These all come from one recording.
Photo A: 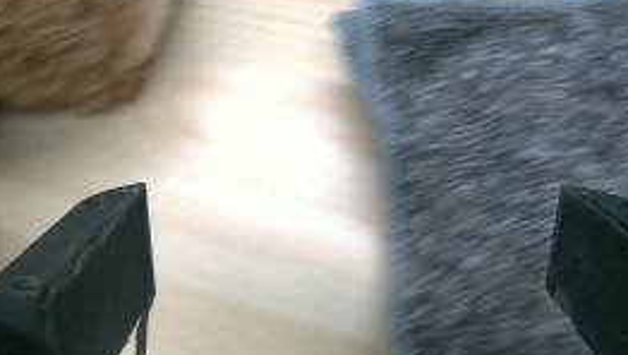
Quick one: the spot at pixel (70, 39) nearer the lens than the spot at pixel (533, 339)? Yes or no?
No
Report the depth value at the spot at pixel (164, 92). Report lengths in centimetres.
21 centimeters
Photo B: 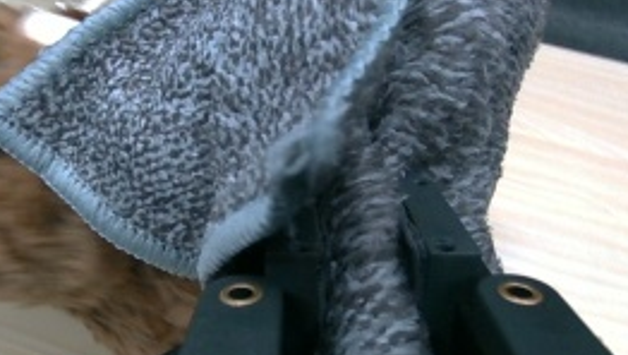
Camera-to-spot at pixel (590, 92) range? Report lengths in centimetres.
43 centimeters
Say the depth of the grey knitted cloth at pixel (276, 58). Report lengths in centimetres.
9 centimeters
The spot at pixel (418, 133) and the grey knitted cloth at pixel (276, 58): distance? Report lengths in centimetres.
3 centimeters
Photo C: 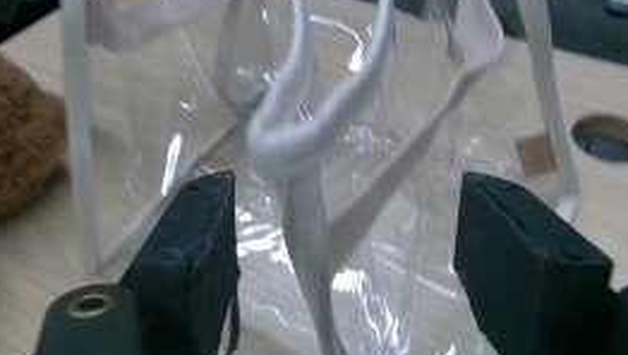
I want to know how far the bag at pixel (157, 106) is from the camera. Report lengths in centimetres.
43 centimeters
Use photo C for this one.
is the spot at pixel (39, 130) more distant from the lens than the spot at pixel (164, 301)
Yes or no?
Yes
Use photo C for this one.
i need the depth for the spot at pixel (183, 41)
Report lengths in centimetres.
48 centimeters
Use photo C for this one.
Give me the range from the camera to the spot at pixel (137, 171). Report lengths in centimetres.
38 centimeters
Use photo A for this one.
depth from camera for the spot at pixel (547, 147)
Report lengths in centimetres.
16 centimeters
